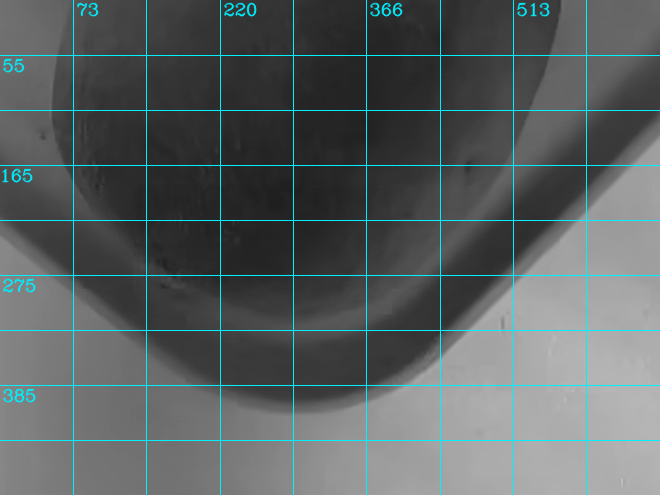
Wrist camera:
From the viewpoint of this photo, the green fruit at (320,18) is 117 mm away.
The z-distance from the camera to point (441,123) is 126 mm.
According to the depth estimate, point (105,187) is 134 mm from the camera.
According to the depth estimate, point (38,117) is 187 mm from the camera.
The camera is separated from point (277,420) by 207 mm.
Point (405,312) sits 197 mm from the camera.
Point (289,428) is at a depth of 208 mm.
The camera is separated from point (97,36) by 129 mm.
